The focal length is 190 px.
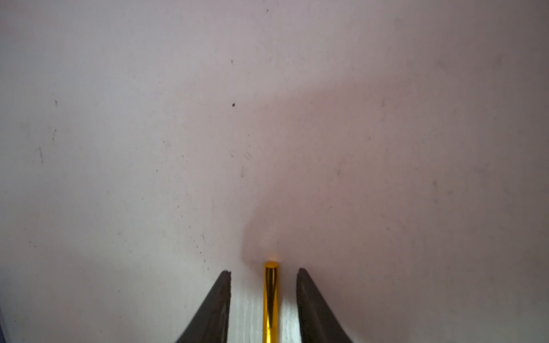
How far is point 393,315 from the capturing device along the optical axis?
3.31 inches

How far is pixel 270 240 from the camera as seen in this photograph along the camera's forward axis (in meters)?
0.105

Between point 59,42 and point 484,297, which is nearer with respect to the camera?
point 484,297

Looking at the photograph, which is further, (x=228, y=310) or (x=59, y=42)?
(x=59, y=42)

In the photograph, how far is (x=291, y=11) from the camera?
0.339ft

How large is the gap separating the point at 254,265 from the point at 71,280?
0.184 meters

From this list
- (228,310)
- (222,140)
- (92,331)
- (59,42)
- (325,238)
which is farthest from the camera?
(59,42)

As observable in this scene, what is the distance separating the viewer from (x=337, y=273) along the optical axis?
9.3cm

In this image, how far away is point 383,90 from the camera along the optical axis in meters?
0.087

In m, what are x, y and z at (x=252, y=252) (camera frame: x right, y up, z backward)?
(-0.007, -0.043, -0.109)

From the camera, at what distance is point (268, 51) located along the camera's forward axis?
10.7cm

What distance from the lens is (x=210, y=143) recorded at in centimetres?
12.0

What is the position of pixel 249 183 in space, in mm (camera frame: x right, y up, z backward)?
(-9, -6, -110)

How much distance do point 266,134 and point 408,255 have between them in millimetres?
84

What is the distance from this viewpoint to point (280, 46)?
10.5 centimetres

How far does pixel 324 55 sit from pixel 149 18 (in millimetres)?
135

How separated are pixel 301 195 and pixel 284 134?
0.032 metres

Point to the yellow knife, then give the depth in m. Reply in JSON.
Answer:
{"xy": [270, 296], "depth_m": 0.103}
